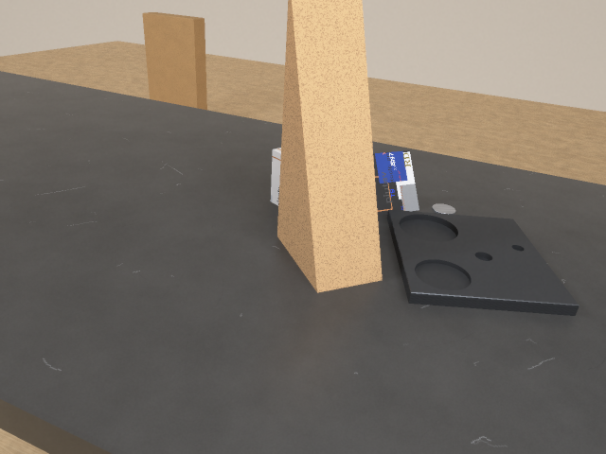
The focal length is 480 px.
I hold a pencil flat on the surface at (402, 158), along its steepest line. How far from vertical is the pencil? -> Roughly 33°
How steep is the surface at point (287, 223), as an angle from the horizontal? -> Roughly 90°
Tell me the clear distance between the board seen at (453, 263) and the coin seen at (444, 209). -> Roughly 1.5cm
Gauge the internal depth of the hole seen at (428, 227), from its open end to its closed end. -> Roughly 0.5cm
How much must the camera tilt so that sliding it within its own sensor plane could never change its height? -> Roughly 62°
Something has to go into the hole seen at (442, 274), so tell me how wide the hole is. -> Roughly 4.0cm
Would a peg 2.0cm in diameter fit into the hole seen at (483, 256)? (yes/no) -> No
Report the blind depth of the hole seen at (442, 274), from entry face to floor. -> Roughly 0.3cm
